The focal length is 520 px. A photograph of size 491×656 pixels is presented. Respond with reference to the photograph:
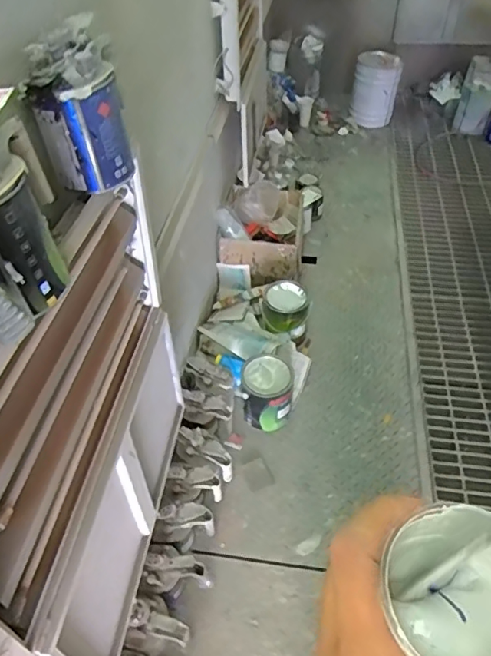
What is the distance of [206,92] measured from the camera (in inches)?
61.73

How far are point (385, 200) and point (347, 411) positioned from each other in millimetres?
1212

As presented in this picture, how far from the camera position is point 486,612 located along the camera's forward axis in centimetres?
23.0

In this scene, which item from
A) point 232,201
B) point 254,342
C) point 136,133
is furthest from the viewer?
point 232,201

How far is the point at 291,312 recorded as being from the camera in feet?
5.644

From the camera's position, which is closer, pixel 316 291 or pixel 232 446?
pixel 232 446

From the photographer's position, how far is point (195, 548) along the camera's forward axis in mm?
1318

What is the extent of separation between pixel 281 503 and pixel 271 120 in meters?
1.936

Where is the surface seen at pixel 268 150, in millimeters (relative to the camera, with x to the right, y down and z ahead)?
(111, -865, 2525)

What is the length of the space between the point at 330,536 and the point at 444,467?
1.335ft

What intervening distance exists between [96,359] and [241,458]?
0.821 m

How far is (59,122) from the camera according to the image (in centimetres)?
63.3

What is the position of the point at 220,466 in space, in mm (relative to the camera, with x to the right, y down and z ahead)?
(-67, 371, 1383)

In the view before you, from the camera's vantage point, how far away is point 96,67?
2.110 ft

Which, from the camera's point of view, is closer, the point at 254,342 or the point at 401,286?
the point at 254,342

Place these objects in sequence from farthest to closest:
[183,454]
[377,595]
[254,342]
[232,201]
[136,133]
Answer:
1. [232,201]
2. [254,342]
3. [183,454]
4. [136,133]
5. [377,595]

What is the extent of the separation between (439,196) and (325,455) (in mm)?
1550

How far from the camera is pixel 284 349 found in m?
1.716

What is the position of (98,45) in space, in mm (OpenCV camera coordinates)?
(-189, -363, 665)

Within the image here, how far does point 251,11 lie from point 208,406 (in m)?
1.482

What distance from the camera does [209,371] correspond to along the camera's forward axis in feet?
5.082

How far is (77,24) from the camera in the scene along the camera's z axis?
2.101 feet

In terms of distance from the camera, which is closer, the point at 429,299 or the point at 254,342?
the point at 254,342
